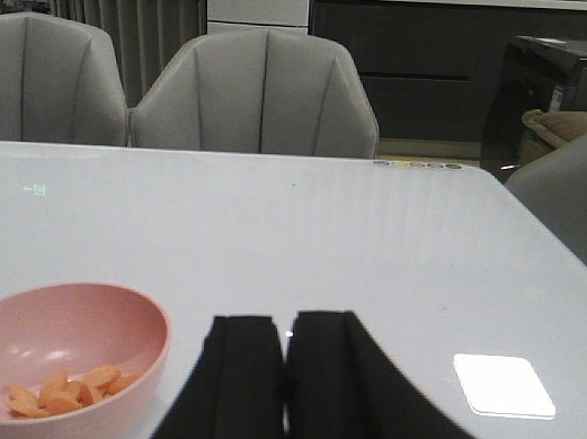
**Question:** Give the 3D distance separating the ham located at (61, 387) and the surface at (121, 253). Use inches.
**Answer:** 8.4 in

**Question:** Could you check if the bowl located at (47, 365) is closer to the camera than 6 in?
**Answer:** no

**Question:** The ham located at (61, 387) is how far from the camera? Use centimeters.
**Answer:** 35.9 cm

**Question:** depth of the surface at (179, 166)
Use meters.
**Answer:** 0.810 m

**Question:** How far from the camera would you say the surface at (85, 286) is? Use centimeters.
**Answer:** 38.9 cm

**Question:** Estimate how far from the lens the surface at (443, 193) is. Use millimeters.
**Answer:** 770 mm

